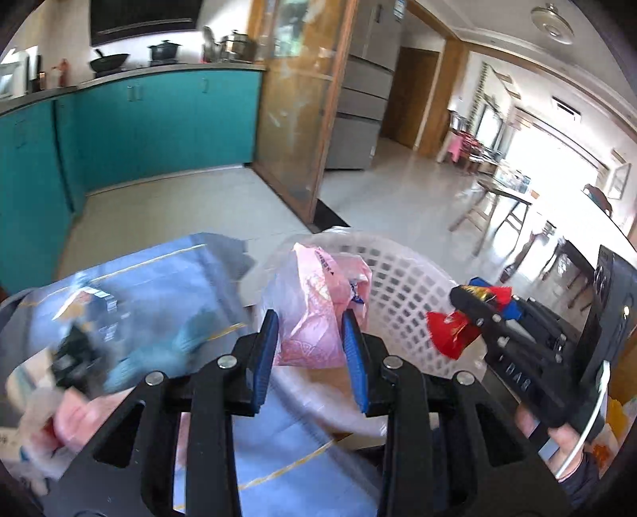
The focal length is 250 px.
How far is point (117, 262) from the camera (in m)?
0.289
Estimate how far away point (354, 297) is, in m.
0.126
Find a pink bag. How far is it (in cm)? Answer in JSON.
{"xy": [310, 291], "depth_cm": 11.7}
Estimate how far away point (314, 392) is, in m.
0.169
